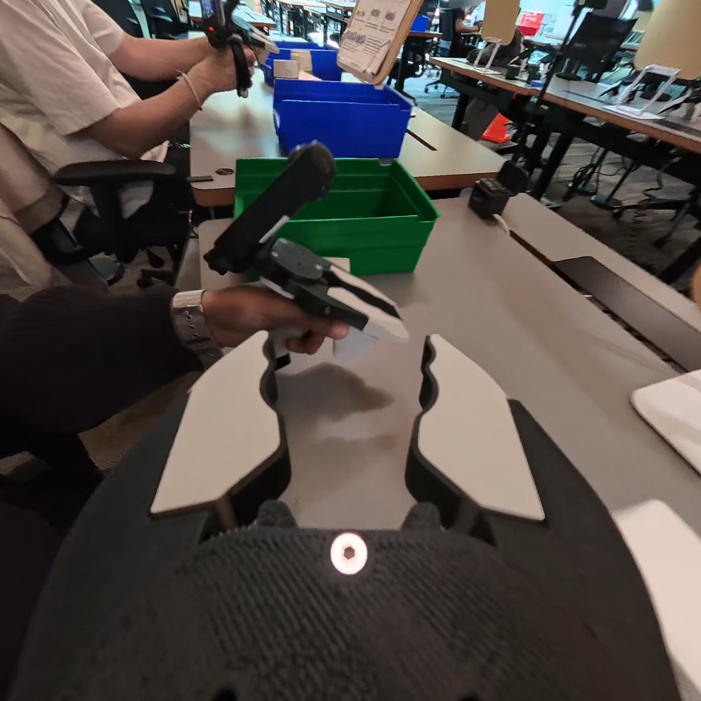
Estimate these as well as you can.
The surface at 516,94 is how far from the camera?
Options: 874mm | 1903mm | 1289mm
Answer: 1903mm
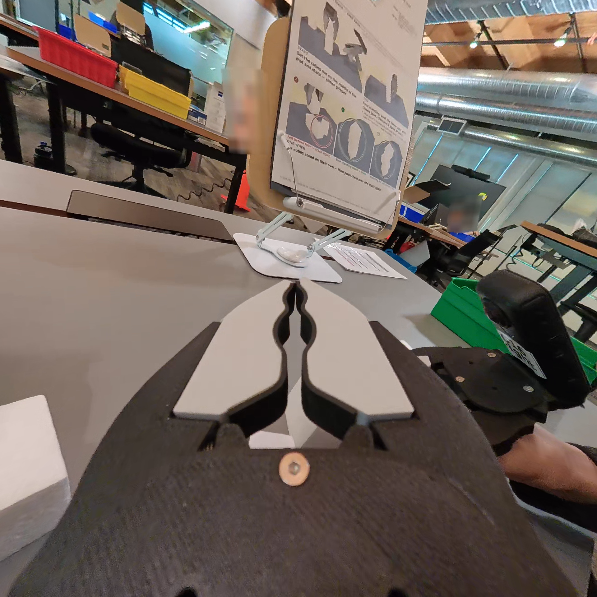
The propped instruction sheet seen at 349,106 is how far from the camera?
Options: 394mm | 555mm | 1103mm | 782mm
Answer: 394mm
